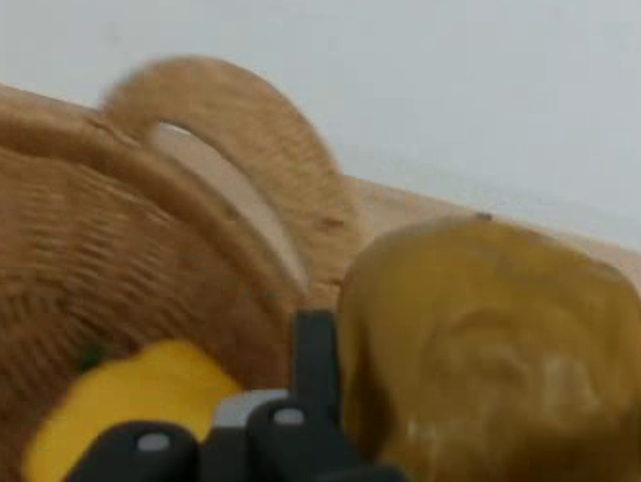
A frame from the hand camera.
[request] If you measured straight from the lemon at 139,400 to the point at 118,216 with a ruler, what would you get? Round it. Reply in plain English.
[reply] Close to 8 centimeters.
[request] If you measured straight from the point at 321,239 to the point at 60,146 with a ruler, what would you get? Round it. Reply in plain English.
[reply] Close to 10 centimeters.
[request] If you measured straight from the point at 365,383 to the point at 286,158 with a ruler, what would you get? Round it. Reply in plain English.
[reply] Close to 17 centimeters.
